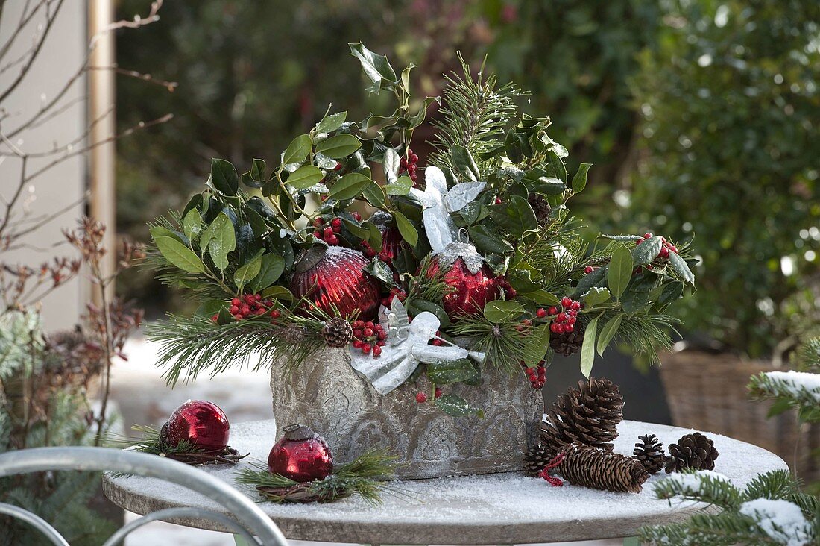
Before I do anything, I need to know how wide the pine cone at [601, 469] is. 0.04 meters
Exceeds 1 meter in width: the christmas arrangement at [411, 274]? no
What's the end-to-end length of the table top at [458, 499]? 0.64 meters
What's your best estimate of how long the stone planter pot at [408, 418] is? 0.28 meters
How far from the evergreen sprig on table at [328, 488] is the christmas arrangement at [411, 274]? 0.26 meters
